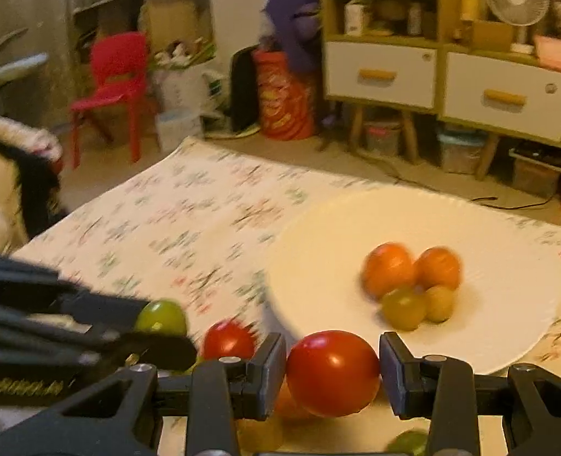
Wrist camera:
1. Give me the difference in range between pixel [44, 113] and pixel [336, 439], the first being farther. I need it in cm. Format: JSON
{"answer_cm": 180.1}
2. Distance between pixel [236, 104] and the red tomato near [331, 373] please
I need it in cm. Format: JSON
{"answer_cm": 149.0}
